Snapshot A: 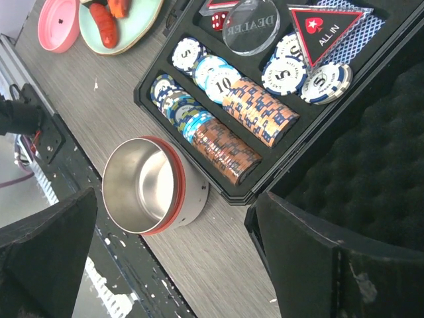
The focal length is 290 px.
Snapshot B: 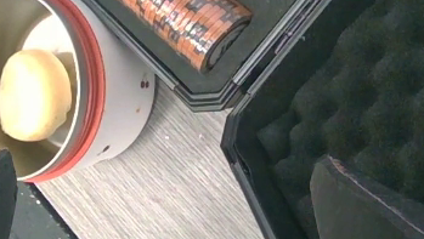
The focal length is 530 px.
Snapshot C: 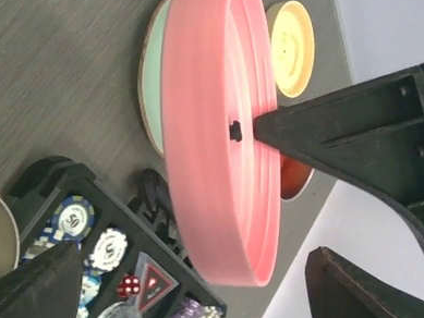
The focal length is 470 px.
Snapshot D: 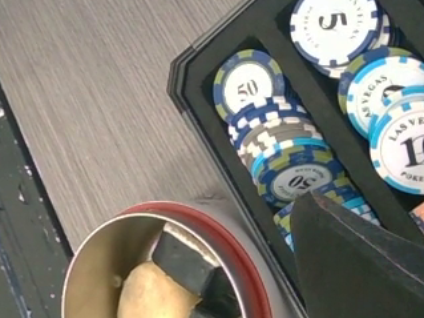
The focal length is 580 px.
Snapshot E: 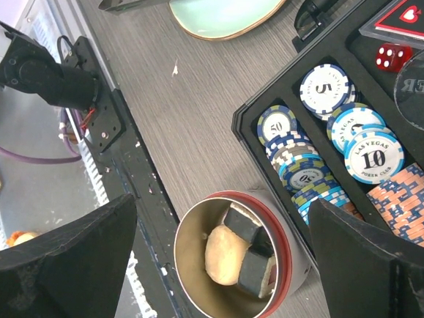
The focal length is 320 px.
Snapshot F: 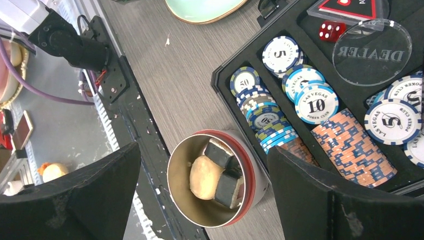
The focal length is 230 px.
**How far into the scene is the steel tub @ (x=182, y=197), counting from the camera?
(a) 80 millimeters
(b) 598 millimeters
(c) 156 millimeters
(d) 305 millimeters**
(d) 305 millimeters

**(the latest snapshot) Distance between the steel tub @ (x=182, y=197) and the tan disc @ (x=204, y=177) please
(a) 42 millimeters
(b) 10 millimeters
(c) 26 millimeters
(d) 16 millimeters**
(a) 42 millimeters

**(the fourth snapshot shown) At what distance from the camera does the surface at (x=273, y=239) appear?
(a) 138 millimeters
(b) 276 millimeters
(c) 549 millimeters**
(b) 276 millimeters

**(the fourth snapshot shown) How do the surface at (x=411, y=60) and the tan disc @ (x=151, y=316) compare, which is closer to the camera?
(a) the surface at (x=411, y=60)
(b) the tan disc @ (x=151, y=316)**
(a) the surface at (x=411, y=60)

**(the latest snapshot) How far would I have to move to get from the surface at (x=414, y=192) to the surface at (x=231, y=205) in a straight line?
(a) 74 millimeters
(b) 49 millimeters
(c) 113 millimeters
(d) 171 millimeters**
(d) 171 millimeters

